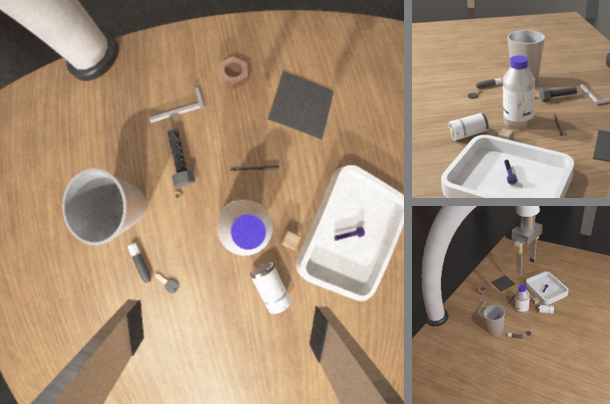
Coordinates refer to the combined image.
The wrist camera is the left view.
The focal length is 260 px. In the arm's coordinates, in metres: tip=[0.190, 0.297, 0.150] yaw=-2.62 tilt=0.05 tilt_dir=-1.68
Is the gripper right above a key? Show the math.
Key: at (168, 283)
Going straight down, the gripper lands at: (225, 240)
Gap right in the picture ≈ -0.077 m
Gap up in the picture ≈ -0.063 m
Picture right, in the arm's axes = (cos(yaw), sin(yaw)) = (cos(-2.62), sin(-2.62)) = (-0.867, -0.498)
Picture up, in the arm's axes = (-sin(yaw), cos(yaw)) = (0.498, -0.867)
Move = gap right × picture right + gap up × picture up = -0.077 × (-0.867, -0.498) + (-0.063) × (0.498, -0.867) = (0.035, 0.093) m
Goal = tip + move = (0.190, 0.297) + (0.035, 0.093) = (0.225, 0.390) m
Length of the move = √(0.035² + 0.093²) = 0.099 m
Lined up (within 0.02 m)? 0.099 ≥ 0.02, so no
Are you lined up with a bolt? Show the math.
Bolt: at (179, 161)
Going straight down, the gripper lands at: (225, 240)
Gap right in the picture ≈ -0.061 m
Gap up in the picture ≈ 0.100 m
Picture right, in the arm's axes = (cos(yaw), sin(yaw)) = (cos(-2.62), sin(-2.62)) = (-0.867, -0.498)
Picture up, in the arm's axes = (-sin(yaw), cos(yaw)) = (0.498, -0.867)
Move = gap right × picture right + gap up × picture up = -0.061 × (-0.867, -0.498) + 0.100 × (0.498, -0.867) = (0.103, -0.056) m
Goal = tip + move = (0.190, 0.297) + (0.103, -0.056) = (0.293, 0.241) m
Length of the move = √(0.103² + (-0.056)²) = 0.117 m
Lined up (within 0.02 m)? 0.117 ≥ 0.02, so no
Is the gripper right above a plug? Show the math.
Plug: at (139, 262)
Going straight down, the gripper lands at: (225, 240)
Gap right in the picture ≈ -0.113 m
Gap up in the picture ≈ -0.034 m
Picture right, in the arm's axes = (cos(yaw), sin(yaw)) = (cos(-2.62), sin(-2.62)) = (-0.867, -0.498)
Picture up, in the arm's axes = (-sin(yaw), cos(yaw)) = (0.498, -0.867)
Move = gap right × picture right + gap up × picture up = -0.113 × (-0.867, -0.498) + (-0.034) × (0.498, -0.867) = (0.081, 0.086) m
Goal = tip + move = (0.190, 0.297) + (0.081, 0.086) = (0.271, 0.383) m
Length of the move = √(0.081² + 0.086²) = 0.118 m
Lined up (within 0.02 m)? 0.118 ≥ 0.02, so no
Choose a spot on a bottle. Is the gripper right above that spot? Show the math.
Bottle: at (244, 227)
Going straight down, the gripper lands at: (225, 240)
Gap right in the picture ≈ 0.014 m
Gap up in the picture ≈ 0.031 m
Picture right, in the arm's axes = (cos(yaw), sin(yaw)) = (cos(-2.62), sin(-2.62)) = (-0.867, -0.498)
Picture up, in the arm's axes = (-sin(yaw), cos(yaw)) = (0.498, -0.867)
Move = gap right × picture right + gap up × picture up = 0.014 × (-0.867, -0.498) + 0.031 × (0.498, -0.867) = (0.003, -0.034) m
Goal = tip + move = (0.190, 0.297) + (0.003, -0.034) = (0.193, 0.263) m
Length of the move = √(0.003² + (-0.034)²) = 0.034 m
Lined up (within 0.02 m)? 0.034 ≥ 0.02, so no
